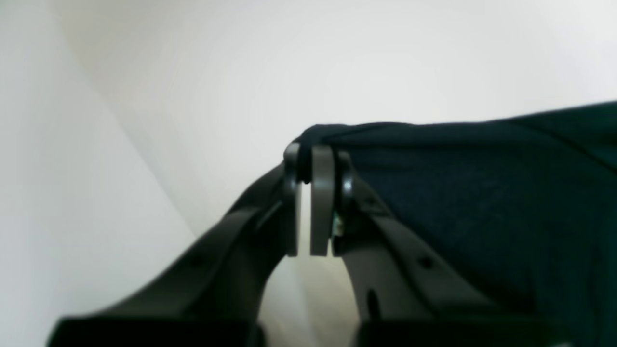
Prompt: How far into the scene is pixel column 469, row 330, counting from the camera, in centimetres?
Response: 3.9 centimetres.

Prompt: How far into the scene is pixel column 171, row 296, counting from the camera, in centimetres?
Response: 5.3 centimetres.

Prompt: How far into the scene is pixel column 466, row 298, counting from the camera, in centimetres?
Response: 5.3 centimetres.

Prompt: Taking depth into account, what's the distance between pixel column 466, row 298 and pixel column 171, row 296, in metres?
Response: 0.060 metres.

